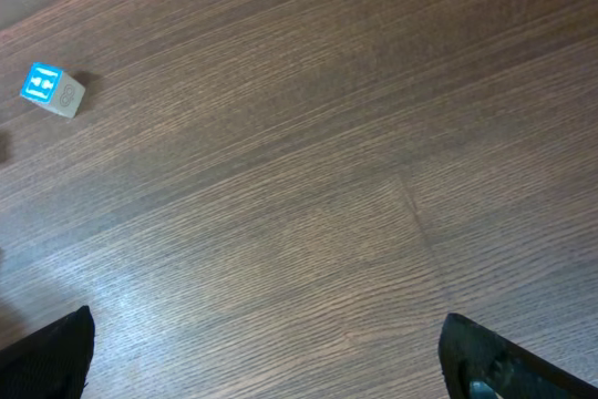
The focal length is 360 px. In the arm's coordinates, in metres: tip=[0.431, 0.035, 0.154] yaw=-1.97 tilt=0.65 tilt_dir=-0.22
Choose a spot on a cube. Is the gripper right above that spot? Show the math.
Cube: at (52, 89)
Going straight down, the gripper lands at: (298, 297)
Gap right in the image ≈ -0.193 m
Gap up in the image ≈ 0.159 m
Image right, in the arm's axes = (cos(yaw), sin(yaw)) = (cos(-1.97), sin(-1.97)) = (-0.389, -0.921)
Image up, in the arm's axes = (-sin(yaw), cos(yaw)) = (0.921, -0.389)
Move = gap right × image right + gap up × image up = -0.193 × (-0.389, -0.921) + 0.159 × (0.921, -0.389) = (0.222, 0.116) m
Target = tip + move = (0.431, 0.035) + (0.222, 0.116) = (0.653, 0.151) m
Distance to move = √(0.222² + 0.116²) = 0.250 m
Lined up (within 0.02 m)? 0.250 ≥ 0.02, so no
